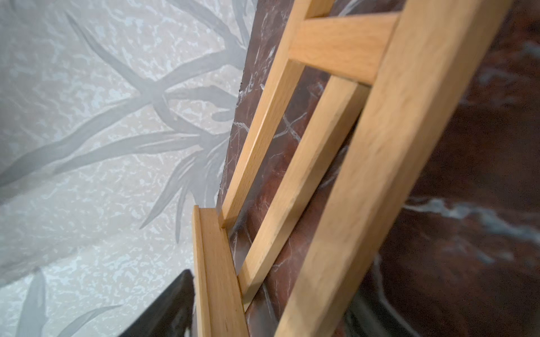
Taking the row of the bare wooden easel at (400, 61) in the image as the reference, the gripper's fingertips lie below it.
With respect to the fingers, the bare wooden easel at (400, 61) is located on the right.
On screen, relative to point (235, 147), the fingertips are lower.
